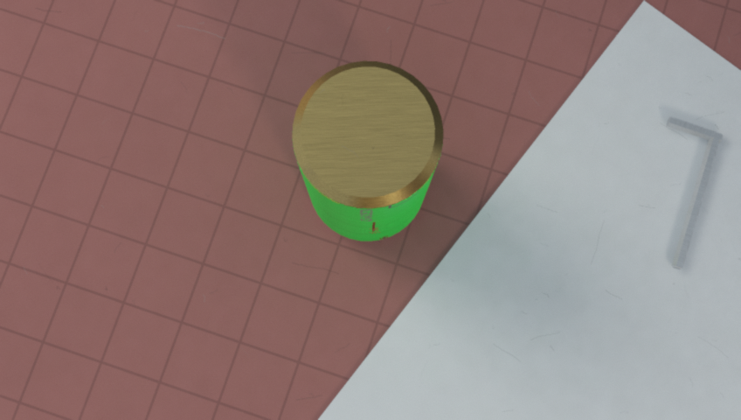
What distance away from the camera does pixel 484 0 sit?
0.511 metres

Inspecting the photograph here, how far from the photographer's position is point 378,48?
50.6 cm

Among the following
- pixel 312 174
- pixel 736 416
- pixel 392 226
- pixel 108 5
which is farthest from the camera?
pixel 108 5

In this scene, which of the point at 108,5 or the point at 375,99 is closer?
the point at 375,99

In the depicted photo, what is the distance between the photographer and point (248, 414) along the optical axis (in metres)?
0.472

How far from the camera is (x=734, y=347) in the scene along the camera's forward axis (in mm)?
478

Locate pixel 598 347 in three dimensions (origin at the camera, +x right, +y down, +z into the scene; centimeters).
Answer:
(12.6, 7.6, 47.7)

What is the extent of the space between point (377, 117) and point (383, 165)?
2.1 centimetres

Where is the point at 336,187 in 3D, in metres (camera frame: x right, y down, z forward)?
(-0.014, -0.010, 0.368)

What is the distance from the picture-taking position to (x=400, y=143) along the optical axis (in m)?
0.372

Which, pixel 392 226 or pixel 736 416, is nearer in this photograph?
pixel 392 226

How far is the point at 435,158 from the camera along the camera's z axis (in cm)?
37.3

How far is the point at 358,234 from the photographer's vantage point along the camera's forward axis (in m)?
0.459

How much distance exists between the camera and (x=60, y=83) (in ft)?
1.644

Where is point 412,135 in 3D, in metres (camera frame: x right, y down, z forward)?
(0.018, -0.032, 0.372)

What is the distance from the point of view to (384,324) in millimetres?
480

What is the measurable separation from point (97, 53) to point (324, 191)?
0.690ft

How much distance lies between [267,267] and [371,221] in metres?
0.099

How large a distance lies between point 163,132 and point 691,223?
304 mm

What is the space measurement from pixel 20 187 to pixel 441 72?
0.250m

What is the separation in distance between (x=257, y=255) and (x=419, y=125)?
0.155m

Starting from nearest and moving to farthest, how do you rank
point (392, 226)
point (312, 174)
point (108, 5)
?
point (312, 174), point (392, 226), point (108, 5)

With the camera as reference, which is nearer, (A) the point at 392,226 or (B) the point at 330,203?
(B) the point at 330,203
